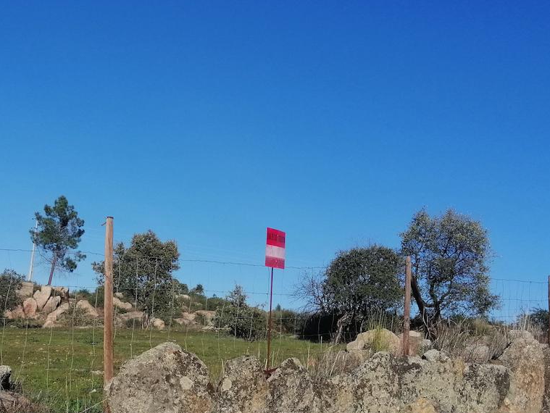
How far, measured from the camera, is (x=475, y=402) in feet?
33.9

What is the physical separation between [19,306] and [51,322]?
1.53 ft

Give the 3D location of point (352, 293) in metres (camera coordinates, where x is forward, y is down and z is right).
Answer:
(15.79, 2.01, 1.74)

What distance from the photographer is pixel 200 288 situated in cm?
892

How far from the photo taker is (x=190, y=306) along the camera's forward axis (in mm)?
8623

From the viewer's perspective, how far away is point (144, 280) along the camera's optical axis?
8.11 metres

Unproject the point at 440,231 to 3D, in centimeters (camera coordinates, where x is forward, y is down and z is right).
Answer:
(2625, 100, 601)

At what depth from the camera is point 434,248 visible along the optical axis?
26115mm

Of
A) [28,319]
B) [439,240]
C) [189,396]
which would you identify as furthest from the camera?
[439,240]

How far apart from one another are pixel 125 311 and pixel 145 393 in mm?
2406

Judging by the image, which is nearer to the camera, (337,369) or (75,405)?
(75,405)

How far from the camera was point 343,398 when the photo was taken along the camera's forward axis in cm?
833

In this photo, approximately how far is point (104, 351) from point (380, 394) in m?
3.81

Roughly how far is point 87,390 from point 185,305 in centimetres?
164

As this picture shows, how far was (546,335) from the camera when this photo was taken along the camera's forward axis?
1695 cm

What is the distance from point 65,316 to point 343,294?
7001 mm

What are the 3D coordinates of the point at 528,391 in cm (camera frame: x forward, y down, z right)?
(1134, 300, 404)

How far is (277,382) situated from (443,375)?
3331mm

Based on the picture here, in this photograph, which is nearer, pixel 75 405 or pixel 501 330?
pixel 75 405

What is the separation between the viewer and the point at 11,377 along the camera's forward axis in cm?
725

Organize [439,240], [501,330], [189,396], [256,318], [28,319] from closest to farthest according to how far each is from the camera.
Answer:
[189,396], [28,319], [256,318], [501,330], [439,240]

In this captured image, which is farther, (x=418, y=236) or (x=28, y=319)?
(x=418, y=236)

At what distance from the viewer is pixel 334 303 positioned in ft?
43.6
